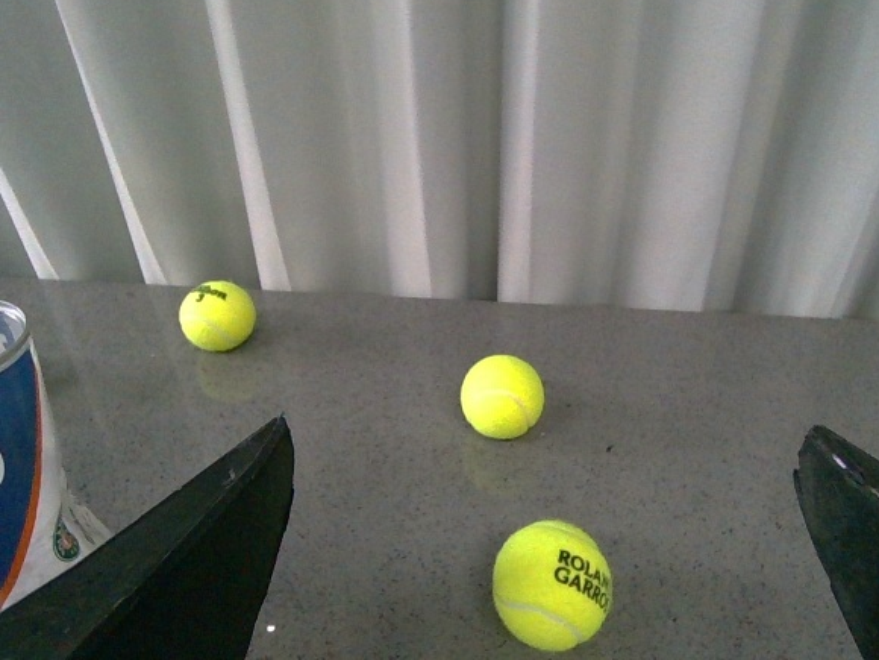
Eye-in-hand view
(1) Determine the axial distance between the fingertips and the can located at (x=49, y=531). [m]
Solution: ~0.082 m.
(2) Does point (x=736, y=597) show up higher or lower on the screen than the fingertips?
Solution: Lower.
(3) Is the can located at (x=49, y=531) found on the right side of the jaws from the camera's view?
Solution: No.
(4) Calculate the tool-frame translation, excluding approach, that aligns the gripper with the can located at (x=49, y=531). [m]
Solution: Left 0.179 m, down 0.125 m.
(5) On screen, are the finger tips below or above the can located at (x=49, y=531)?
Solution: Above.
